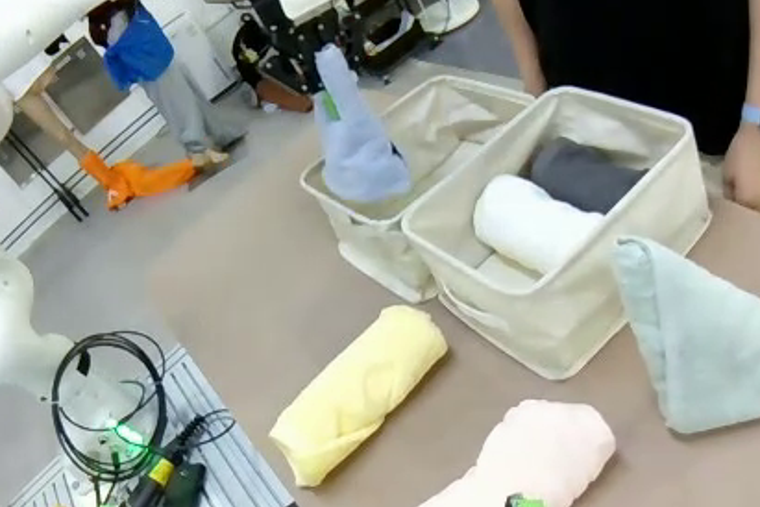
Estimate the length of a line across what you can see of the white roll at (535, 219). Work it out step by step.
Real size: about 8.5 cm
Endpoints: (516, 261), (547, 194)
Size in pixels = sqrt((547 - 516)^2 + (261 - 194)^2) = 74 px
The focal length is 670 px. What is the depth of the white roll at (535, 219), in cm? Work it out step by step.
Distance from the camera = focal length * real size / size in pixels = 670 * 8.5 / 74 = 77.0 cm
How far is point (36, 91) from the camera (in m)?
3.679
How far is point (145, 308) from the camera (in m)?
3.009
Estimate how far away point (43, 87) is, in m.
3.707
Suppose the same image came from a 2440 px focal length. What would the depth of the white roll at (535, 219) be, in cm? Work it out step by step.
Distance from the camera = focal length * real size / size in pixels = 2440 * 8.5 / 74 = 280.3 cm
